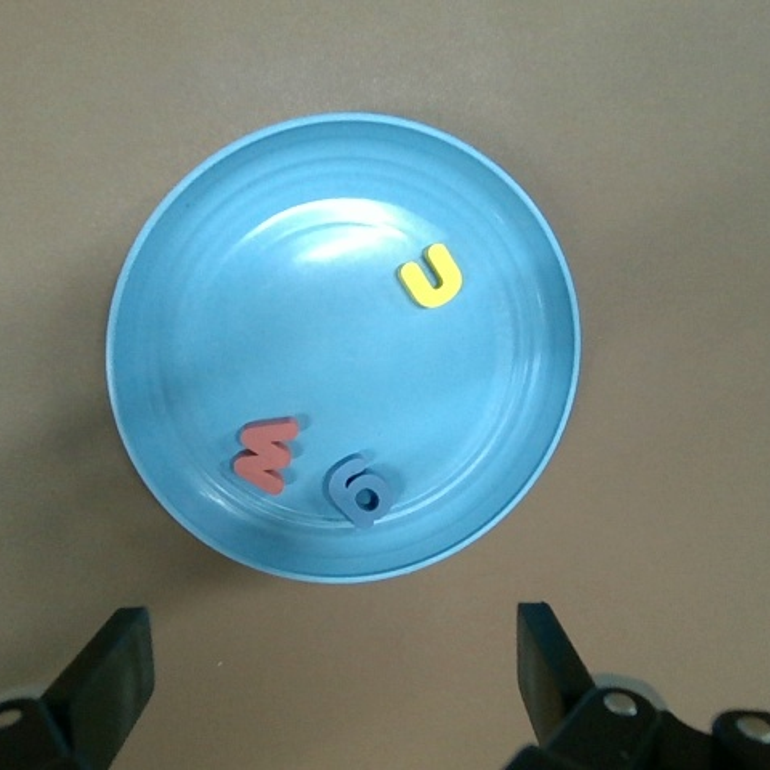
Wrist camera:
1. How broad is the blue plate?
About 19.4cm.
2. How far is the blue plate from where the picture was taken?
About 26.6cm.
